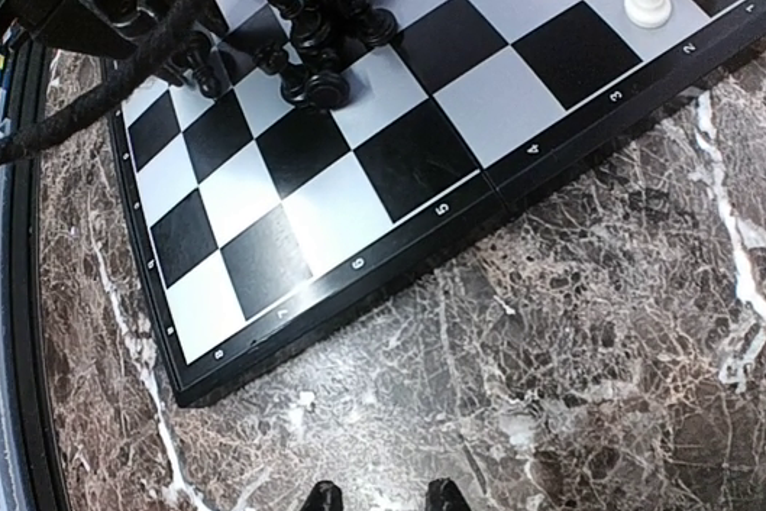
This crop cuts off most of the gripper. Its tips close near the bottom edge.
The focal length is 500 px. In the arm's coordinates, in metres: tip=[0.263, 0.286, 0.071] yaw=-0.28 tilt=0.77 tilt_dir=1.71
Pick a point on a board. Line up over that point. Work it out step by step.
Board: at (277, 216)
Where the gripper would land: (454, 454)
Error right in the image ≈ -0.058 m
Error up in the image ≈ 0.081 m
Image right, in the arm's axes = (cos(yaw), sin(yaw)) = (cos(-0.28), sin(-0.28)) = (0.961, -0.276)
Image up, in the arm's axes = (-sin(yaw), cos(yaw)) = (0.276, 0.961)
Move = error right * image right + error up * image up = -0.058 * (0.961, -0.276) + 0.081 * (0.276, 0.961) = (-0.033, 0.094) m
New position = tip + move = (0.263, 0.286) + (-0.033, 0.094) = (0.230, 0.380) m
Distance to move = sqrt((-0.033)^2 + 0.094^2) = 0.100 m
Already lined up (within 0.02 m)? 0.100 >= 0.02, so no
